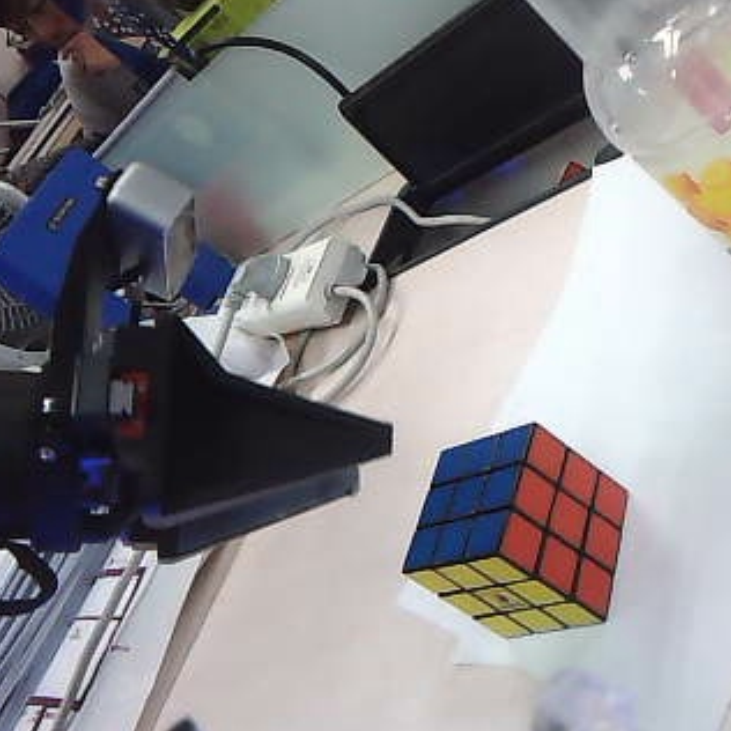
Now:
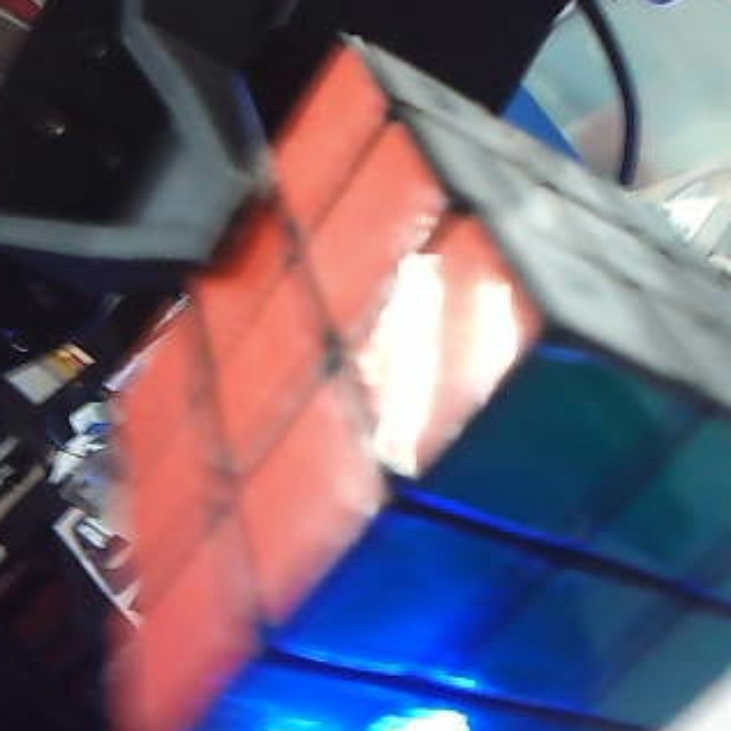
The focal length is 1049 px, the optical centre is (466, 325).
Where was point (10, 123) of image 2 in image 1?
moved
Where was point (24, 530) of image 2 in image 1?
out of view
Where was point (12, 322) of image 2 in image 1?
out of view
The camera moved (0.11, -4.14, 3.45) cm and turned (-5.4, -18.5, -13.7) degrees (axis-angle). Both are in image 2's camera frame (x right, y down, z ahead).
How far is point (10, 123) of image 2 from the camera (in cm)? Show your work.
In image 1: it moved, so can't triangulate
Estimated depth ~ 17.7 cm
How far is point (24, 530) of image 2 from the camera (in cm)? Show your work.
In image 1: out of view, so can't triangulate
Estimated depth ~ 305.2 cm
